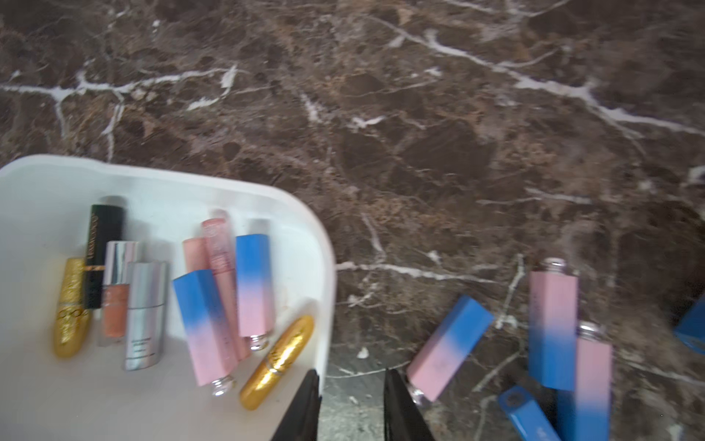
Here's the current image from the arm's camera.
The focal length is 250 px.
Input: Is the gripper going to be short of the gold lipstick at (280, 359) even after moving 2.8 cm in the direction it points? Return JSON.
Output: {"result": true}
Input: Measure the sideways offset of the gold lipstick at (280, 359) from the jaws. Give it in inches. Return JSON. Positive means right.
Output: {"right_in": -2.0}
